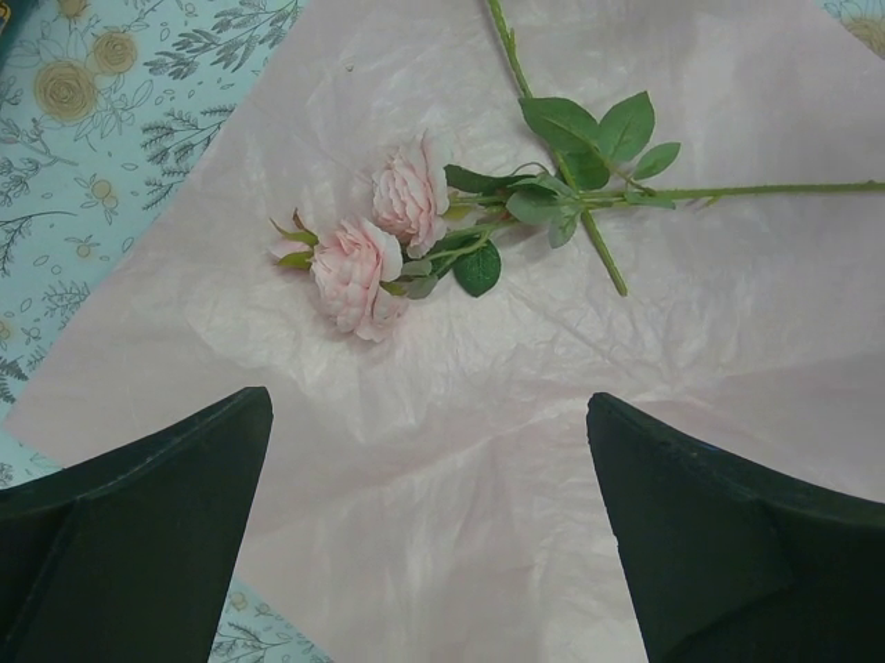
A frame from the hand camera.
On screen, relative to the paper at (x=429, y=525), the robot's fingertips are higher.
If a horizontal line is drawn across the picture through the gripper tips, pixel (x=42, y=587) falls below it.
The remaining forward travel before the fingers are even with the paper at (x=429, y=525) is 0.051 m.
